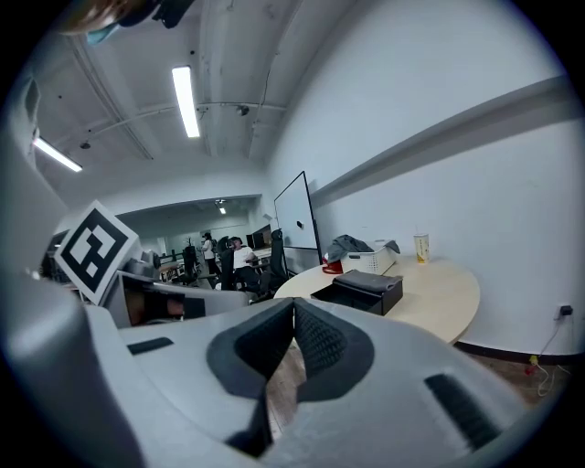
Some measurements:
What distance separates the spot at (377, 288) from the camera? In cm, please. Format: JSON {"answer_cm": 37.0}
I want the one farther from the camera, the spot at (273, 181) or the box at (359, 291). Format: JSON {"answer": "spot at (273, 181)"}
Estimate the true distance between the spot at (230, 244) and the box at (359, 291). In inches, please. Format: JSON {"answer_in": 49.6}
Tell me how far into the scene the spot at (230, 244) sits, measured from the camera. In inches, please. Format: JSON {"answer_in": 52.6}
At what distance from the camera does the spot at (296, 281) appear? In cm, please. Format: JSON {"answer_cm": 82.3}
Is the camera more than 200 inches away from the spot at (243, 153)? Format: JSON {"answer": false}
